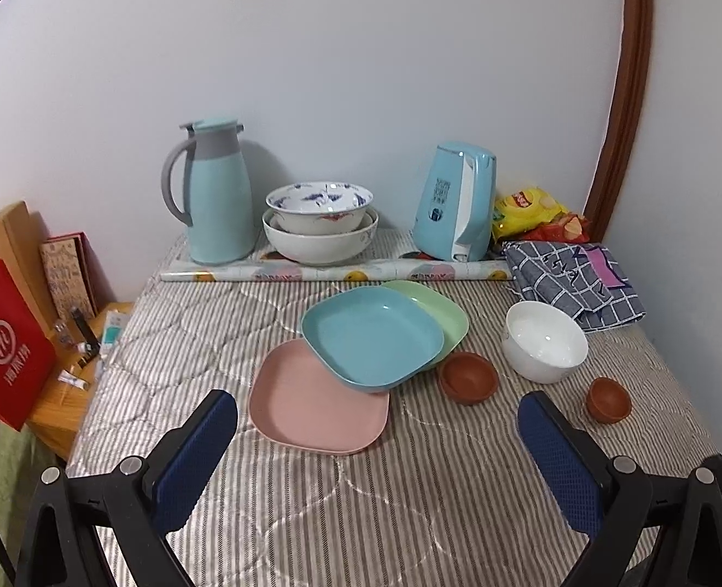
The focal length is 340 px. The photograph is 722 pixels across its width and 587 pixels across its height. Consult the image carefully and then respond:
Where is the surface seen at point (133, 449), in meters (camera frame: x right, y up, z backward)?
(-0.250, -0.168, -0.275)

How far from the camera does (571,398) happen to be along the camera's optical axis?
36.1 cm

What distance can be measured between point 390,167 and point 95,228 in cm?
69.0

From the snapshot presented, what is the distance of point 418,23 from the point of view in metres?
0.46

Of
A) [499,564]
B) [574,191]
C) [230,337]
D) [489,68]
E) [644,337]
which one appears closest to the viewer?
[499,564]

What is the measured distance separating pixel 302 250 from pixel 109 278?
579 millimetres

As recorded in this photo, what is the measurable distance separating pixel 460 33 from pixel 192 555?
32.94 inches

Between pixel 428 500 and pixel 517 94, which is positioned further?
pixel 517 94

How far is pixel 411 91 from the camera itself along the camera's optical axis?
1.771ft

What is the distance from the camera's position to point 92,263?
2.120 ft

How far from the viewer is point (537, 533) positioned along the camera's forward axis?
0.23m

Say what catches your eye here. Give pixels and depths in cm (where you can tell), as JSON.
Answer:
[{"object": "electric kettle", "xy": [458, 210], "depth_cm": 52.9}, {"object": "green plate", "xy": [436, 314]}, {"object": "blue plate", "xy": [373, 336], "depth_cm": 39.4}, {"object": "folded checked cloth", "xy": [576, 278], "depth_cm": 51.3}, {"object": "thermos jug", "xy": [217, 193], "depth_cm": 48.4}, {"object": "white bowl", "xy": [546, 341], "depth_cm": 41.4}]

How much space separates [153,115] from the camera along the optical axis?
492mm

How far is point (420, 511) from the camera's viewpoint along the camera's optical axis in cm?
26.1

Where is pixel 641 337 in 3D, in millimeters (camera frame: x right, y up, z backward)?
(522, -81, -463)

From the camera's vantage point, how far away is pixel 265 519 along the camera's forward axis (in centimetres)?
24.5

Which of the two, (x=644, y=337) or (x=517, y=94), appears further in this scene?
(x=517, y=94)

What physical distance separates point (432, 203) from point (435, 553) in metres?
0.51
